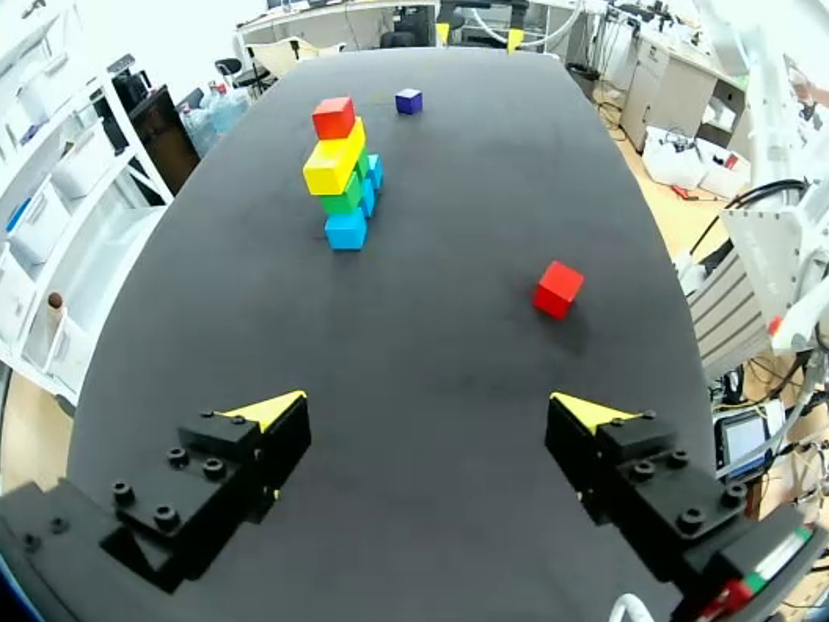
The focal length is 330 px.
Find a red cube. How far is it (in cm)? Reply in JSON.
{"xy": [556, 292], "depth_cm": 24.8}
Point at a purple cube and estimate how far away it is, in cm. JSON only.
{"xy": [409, 98], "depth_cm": 45.1}
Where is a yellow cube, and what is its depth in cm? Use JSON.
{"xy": [328, 167], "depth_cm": 25.6}
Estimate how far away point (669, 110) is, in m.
1.39
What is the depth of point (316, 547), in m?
0.16
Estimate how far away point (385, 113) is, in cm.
48.2
